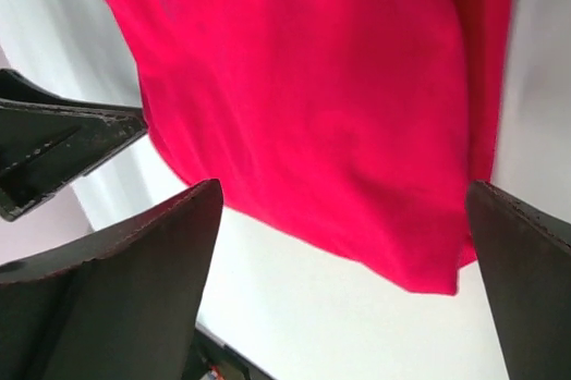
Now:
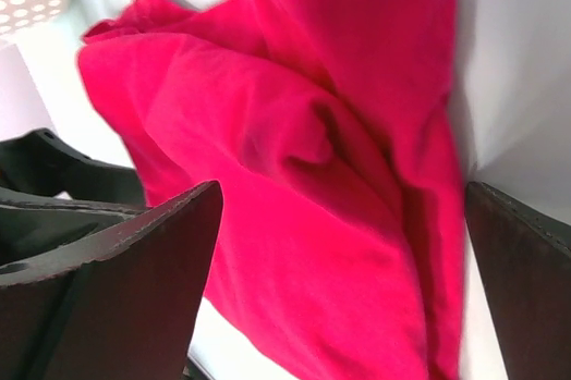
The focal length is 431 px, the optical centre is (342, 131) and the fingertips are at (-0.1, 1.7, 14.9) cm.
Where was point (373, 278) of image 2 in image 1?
[422, 74]
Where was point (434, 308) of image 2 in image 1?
[473, 125]
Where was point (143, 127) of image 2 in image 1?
out of view
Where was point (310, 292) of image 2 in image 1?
[344, 122]
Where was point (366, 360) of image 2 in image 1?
[404, 182]
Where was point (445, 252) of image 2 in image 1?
[487, 54]
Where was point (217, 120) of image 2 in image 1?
out of view
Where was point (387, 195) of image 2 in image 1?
out of view
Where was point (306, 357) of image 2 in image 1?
[335, 203]
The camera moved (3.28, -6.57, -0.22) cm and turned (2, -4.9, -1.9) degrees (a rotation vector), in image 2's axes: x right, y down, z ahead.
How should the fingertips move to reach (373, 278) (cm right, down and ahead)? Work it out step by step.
In image 1: (422, 74)
Lens distortion: small
With the camera's turn undone = (422, 74) rotated by (-2, 4.9, 1.9) degrees = (462, 92)
Parallax in y = 92 - 278 = -186 px
Pixels from centre = 92 - 131 = -39 px
Depth = (focal length * move down - pixels from centre * move ahead) / parallax = (431 * (-6.57) - (-39) * (-0.22)) / (-186) = (-2831.67 - 8.58) / (-186) = -2840.25 / (-186) = 15.3 cm
Right of the camera = (x - centre x) * depth / focal length = (373 - 342) * 15.3 / 431 = 1.1 cm
Down from the camera = (y - centre y) * depth / focal length = (278 - 131) * 15.3 / 431 = 5.2 cm
Offset = (right, down, depth) - fingertips = (1.1, 5.2, 15.3) - (-0.1, 1.7, 14.9) = (1.2, 3.5, 0.4) cm
Between the fingers? no
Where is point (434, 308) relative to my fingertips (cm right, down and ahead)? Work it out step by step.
In image 1: (473, 125)
Lens distortion: small
With the camera's turn undone = (473, 125) rotated by (-2, 4.9, 1.9) degrees = (514, 145)
Parallax in y = 145 - 308 = -163 px
Pixels from centre = 145 - 131 = 14 px
Depth = (focal length * move down - pixels from centre * move ahead) / parallax = (431 * (-6.57) - 14 * (-0.22)) / (-163) = (-2831.67 - (-3.08)) / (-163) = -2828.59 / (-163) = 17.4 cm
Right of the camera ~ 3.8 cm
Down from the camera ~ 7.3 cm
Offset = (right, down, depth) - fingertips = (3.8, 7.3, 17.4) - (-0.1, 1.7, 14.9) = (3.9, 5.6, 2.5) cm
Between the fingers? no
